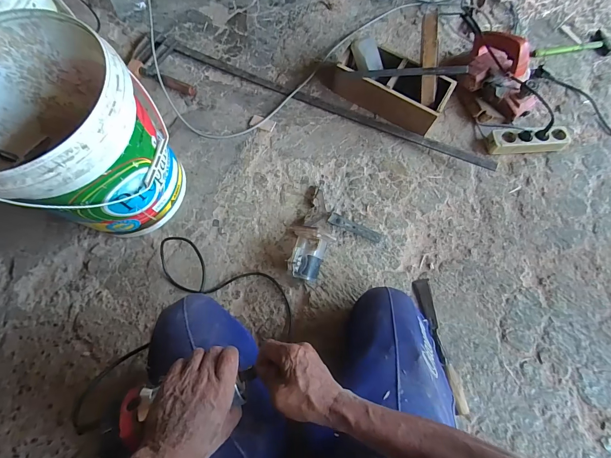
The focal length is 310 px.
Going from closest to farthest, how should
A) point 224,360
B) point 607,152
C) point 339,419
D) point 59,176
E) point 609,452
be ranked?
point 339,419 → point 224,360 → point 59,176 → point 609,452 → point 607,152

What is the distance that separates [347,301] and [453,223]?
347 millimetres

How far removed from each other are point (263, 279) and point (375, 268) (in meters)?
0.273

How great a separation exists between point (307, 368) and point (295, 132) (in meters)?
0.658

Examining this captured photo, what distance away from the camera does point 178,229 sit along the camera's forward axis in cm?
78.0

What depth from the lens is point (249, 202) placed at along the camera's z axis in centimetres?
80.5

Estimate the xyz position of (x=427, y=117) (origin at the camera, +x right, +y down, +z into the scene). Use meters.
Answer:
(0.311, -0.284, 0.798)

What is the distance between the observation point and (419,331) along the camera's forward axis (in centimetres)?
57.0

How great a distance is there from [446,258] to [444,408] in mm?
393

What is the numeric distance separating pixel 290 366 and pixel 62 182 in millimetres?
430

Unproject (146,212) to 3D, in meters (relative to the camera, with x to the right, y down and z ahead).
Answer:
(-0.352, -0.037, 0.694)

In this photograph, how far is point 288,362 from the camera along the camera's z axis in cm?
38.2

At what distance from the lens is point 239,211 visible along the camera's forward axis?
2.620ft

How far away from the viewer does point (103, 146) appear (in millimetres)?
483

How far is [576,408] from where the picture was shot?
666 millimetres

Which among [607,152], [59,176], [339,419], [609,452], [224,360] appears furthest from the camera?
[607,152]

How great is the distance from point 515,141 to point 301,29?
71.4 centimetres

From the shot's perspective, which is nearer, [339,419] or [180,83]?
[339,419]

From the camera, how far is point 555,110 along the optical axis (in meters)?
0.911

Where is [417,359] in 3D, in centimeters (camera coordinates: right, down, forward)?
(18.0, 21.0, 50.1)

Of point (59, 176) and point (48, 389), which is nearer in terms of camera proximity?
point (59, 176)

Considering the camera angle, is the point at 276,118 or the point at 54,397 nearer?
the point at 54,397

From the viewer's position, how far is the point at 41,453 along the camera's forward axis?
62.7 cm
